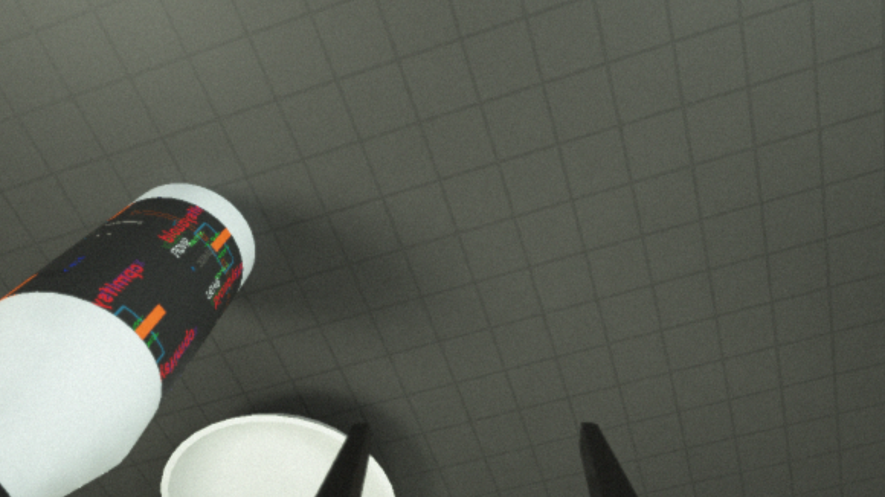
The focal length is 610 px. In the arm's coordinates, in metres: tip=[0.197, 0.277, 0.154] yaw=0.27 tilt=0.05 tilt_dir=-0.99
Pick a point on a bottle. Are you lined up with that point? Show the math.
Bottle: pixel (96, 346)
Where the gripper would land: (466, 173)
Offset right in the image ≈ -0.090 m
Offset up in the image ≈ -0.011 m
Image right, in the arm's axes = (cos(yaw), sin(yaw)) = (cos(0.27), sin(0.27)) = (0.964, 0.267)
Image up, in the arm's axes = (-sin(yaw), cos(yaw)) = (-0.267, 0.964)
Move = offset right × image right + offset up × image up = -0.090 × (0.964, 0.267) + (-0.011) × (-0.267, 0.964) = (-0.084, -0.035) m
Target = tip + move = (0.197, 0.277) + (-0.084, -0.035) = (0.113, 0.242) m
Length of the move = √((-0.084)² + (-0.035)²) = 0.091 m
Lined up (within 0.02 m)? 0.091 ≥ 0.02, so no
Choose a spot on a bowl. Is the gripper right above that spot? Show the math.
Bowl: pixel (263, 474)
Where the gripper would land: (466, 173)
Offset right in the image ≈ -0.099 m
Offset up in the image ≈ -0.146 m
Image right, in the arm's axes = (cos(yaw), sin(yaw)) = (cos(0.27), sin(0.27)) = (0.964, 0.267)
Image up, in the arm's axes = (-sin(yaw), cos(yaw)) = (-0.267, 0.964)
Move = offset right × image right + offset up × image up = -0.099 × (0.964, 0.267) + (-0.146) × (-0.267, 0.964) = (-0.056, -0.167) m
Target = tip + move = (0.197, 0.277) + (-0.056, -0.167) = (0.141, 0.110) m
Length of the move = √((-0.056)² + (-0.167)²) = 0.176 m
Lined up (within 0.02 m)? 0.176 ≥ 0.02, so no
